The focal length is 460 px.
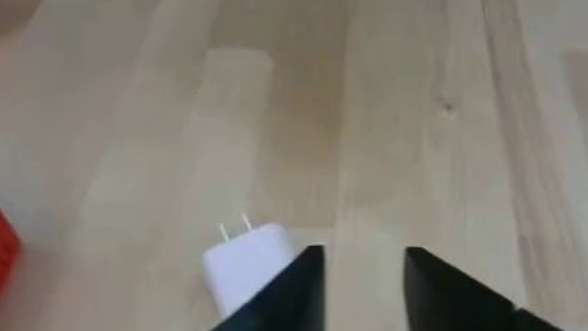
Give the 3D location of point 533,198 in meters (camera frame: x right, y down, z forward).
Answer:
(0.131, 0.018, 0.245)

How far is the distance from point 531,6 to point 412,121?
141mm

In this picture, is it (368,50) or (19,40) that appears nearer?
(368,50)

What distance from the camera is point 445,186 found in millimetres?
253

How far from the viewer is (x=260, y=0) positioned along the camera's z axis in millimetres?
349

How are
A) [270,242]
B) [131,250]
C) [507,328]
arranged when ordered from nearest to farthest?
[507,328], [270,242], [131,250]

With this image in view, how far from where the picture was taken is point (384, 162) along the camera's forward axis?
26.4 cm

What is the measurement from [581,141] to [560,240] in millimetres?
69

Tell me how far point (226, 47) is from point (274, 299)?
10.77 inches

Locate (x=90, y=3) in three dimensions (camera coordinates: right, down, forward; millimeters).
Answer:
(-155, -123, 360)

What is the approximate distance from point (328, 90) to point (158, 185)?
120mm

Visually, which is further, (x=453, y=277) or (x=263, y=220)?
(x=263, y=220)

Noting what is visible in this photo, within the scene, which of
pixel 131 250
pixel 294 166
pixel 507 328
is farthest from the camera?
pixel 294 166

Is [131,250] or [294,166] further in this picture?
[294,166]

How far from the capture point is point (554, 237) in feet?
0.762

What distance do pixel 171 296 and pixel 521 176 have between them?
0.200m

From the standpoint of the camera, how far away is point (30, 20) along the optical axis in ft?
1.161

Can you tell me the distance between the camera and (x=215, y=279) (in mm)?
207

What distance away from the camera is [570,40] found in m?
0.308

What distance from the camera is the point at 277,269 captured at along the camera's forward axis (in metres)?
0.208

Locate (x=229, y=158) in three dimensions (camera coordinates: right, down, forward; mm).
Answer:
(-38, -4, 273)

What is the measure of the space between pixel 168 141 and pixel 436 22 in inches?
7.90

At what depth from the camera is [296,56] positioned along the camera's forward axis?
0.314 meters
